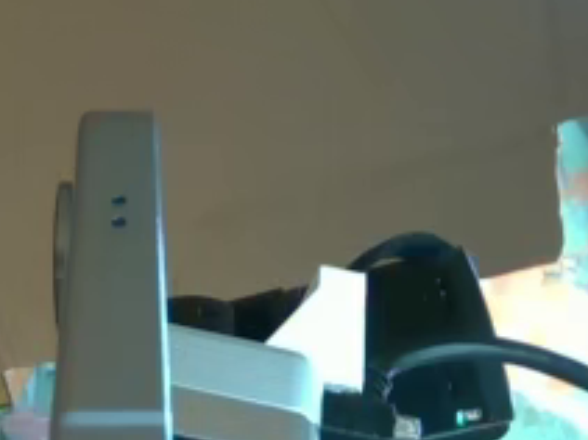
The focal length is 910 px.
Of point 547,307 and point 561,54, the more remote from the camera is point 547,307.
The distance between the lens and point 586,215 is 264.3 cm.
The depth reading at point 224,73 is 94.0 cm.
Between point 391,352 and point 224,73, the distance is 71.2 cm.
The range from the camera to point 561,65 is 97.2 cm.
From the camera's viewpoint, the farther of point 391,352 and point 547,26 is point 547,26.
